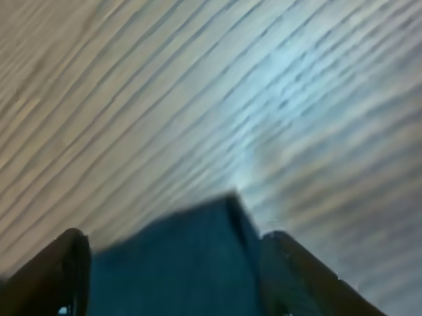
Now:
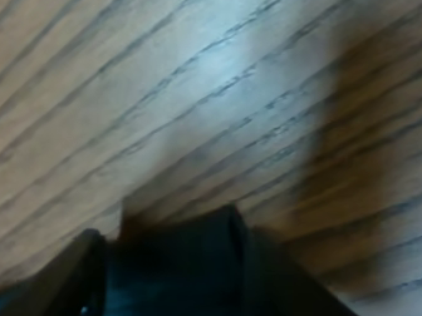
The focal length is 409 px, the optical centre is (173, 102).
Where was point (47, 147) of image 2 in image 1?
[115, 159]
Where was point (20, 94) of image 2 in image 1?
[101, 132]
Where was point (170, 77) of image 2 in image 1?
[173, 117]
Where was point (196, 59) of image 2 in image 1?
[184, 108]
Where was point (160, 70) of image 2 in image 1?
[168, 115]
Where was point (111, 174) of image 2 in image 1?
[147, 170]
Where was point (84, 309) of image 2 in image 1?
on the gripper
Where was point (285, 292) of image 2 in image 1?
on the gripper
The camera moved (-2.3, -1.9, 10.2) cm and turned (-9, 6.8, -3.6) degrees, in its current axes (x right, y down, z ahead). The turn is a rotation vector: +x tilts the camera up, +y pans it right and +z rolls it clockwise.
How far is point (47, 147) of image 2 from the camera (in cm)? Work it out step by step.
Same point in image 1: (115, 159)
Lens distortion: small
Without the rotation = (115, 159) rotated by (9, -6.8, 3.6) degrees = (64, 90)
Disparity in y = 90 - 147 = -57 px
Pixels from centre = 90 - 102 = -12 px
Depth = (focal length · move down - pixels from centre · move ahead) / disparity = (409 · (-1.9) - (-12) · 10.2) / (-57) = (-777.1 - (-122.4)) / (-57) = -654.7 / (-57) = 11.5 cm
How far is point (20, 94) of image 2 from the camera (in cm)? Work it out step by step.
Same point in image 1: (101, 132)
Lens distortion: small
Without the rotation = (101, 132) rotated by (9, -6.8, 3.6) degrees = (50, 61)
Disparity in y = 61 - 94 = -33 px
Pixels from centre = 61 - 102 = -41 px
Depth = (focal length · move down - pixels from centre · move ahead) / disparity = (409 · (-1.9) - (-41) · 10.2) / (-33) = (-777.1 - (-418.2)) / (-33) = -358.9 / (-33) = 10.9 cm
